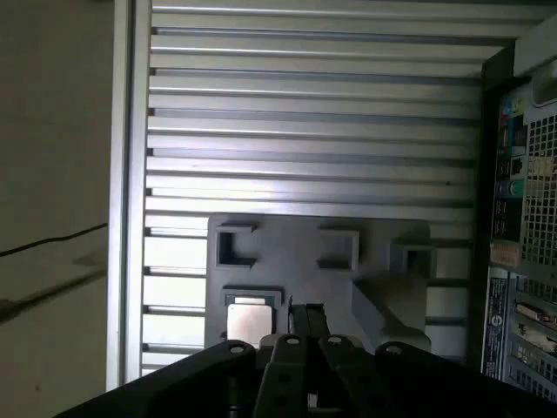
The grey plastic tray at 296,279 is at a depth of 33.8 cm.
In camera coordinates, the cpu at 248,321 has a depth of 32.5 cm.
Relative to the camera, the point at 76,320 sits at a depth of 121.6 cm.
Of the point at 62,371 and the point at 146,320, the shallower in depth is the point at 146,320.
